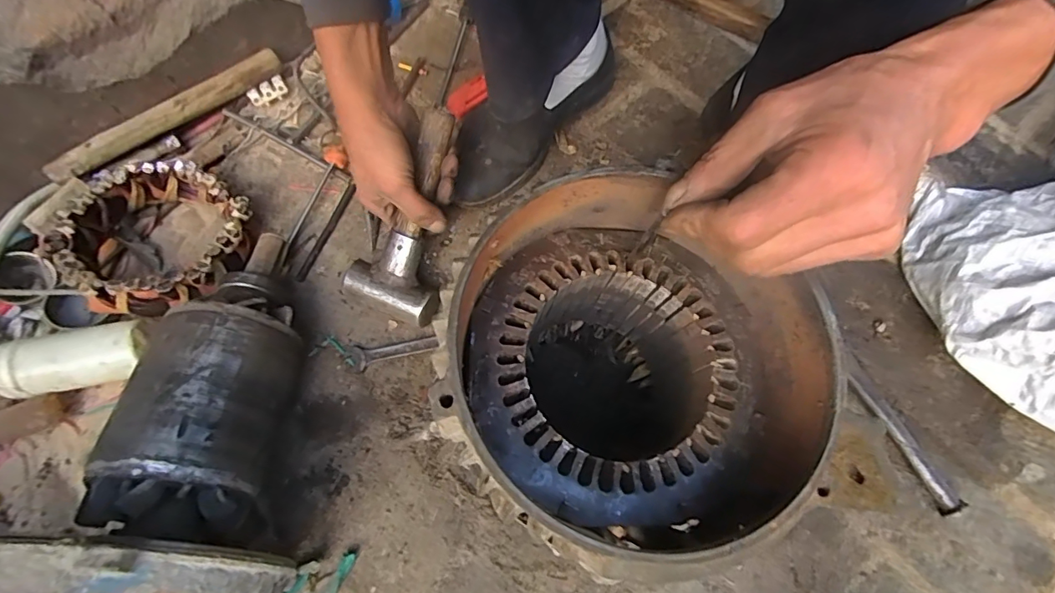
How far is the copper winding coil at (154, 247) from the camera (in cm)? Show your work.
Edges: (37, 240), (250, 240)
Real size: about 21.3 cm
Apparent size = 250 - 37 = 213 px
Focal length: about 480 px
Distance = focal length * real size / apparent size = 480 * 21.3 / 213 = 48.0 cm
